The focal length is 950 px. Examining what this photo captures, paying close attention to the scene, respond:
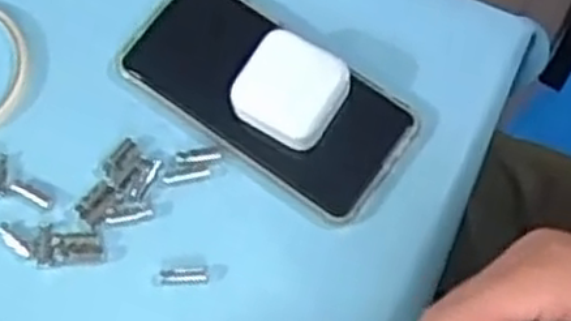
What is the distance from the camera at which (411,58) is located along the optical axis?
1.785ft

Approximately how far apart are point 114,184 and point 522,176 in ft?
0.89

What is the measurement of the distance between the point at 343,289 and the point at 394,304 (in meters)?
0.03

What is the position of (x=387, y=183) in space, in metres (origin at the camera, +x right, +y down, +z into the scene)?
(0.057, 0.013, 0.522)

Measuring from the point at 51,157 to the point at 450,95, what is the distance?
0.23 meters

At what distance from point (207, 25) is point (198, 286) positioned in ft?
0.50

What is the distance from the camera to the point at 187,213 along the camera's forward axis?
0.52m

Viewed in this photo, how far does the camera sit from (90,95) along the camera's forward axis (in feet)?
1.81

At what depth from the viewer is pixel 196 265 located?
1.682 feet

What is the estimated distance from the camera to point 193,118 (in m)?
0.54

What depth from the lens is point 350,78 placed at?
52.7cm

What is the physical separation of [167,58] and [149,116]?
3.5 cm

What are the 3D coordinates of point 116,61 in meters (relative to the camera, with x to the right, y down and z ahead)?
(-0.097, -0.057, 0.550)

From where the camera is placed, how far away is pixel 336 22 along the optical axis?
0.56 meters

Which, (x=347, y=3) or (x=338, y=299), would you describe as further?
(x=347, y=3)

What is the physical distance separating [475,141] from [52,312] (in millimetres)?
250

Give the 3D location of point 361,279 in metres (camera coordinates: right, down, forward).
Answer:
(0.041, 0.064, 0.504)

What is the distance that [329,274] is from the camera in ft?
1.66

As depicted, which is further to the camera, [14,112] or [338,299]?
[14,112]

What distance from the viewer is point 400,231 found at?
51.2cm
